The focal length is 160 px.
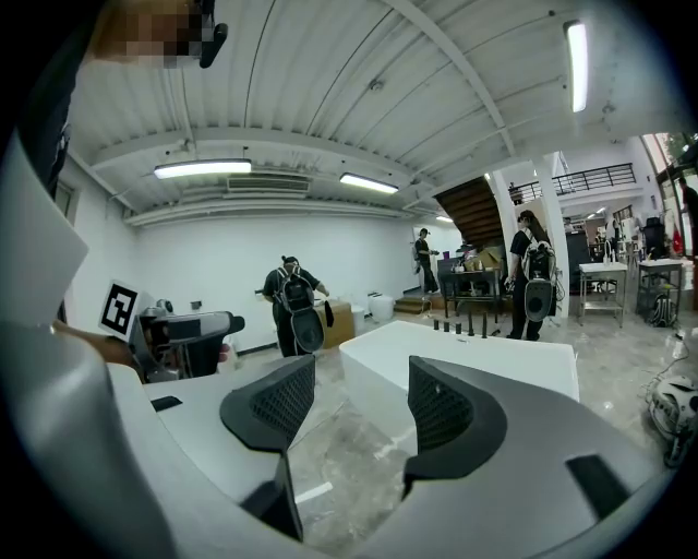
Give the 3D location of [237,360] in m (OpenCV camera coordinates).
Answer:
(-1.949, 1.354, 2.150)

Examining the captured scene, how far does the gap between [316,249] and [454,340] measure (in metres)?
2.96

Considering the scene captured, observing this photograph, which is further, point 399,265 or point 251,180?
point 399,265

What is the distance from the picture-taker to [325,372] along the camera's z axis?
1796 mm

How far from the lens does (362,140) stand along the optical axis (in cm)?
181.6

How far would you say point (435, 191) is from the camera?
10.343 ft

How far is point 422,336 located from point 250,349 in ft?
9.62

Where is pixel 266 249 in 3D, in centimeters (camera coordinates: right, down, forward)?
(-170.4, -52.9, 283.8)

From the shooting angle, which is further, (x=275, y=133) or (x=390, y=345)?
(x=275, y=133)

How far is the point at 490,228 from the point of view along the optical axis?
141.62 inches

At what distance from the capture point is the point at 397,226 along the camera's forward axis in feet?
15.30

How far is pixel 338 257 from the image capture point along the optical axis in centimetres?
362.0

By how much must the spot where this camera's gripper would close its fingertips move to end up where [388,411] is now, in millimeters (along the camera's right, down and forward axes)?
(192, 731, 692)

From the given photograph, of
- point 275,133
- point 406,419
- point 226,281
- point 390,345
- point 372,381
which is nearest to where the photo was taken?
point 406,419

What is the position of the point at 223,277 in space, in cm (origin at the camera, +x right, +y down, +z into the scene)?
(-235.8, 0.6, 241.6)

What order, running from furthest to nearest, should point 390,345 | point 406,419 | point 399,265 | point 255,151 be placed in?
point 399,265 > point 255,151 > point 390,345 > point 406,419

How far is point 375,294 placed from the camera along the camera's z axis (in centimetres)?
397.5

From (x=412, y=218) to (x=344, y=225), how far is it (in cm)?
256.2

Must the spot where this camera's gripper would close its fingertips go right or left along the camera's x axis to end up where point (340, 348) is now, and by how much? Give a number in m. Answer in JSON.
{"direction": "left", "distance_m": 0.122}

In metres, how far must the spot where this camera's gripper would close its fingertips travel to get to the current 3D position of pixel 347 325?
2.69

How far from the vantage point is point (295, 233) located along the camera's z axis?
312.7cm

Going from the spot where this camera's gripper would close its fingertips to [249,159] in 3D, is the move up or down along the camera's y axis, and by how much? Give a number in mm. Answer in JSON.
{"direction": "up", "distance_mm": 1409}

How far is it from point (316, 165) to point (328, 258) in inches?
72.23

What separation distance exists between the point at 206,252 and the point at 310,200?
2.10m

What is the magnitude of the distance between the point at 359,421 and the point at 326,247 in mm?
3097

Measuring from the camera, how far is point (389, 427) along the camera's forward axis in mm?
818

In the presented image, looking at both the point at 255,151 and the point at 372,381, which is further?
the point at 255,151
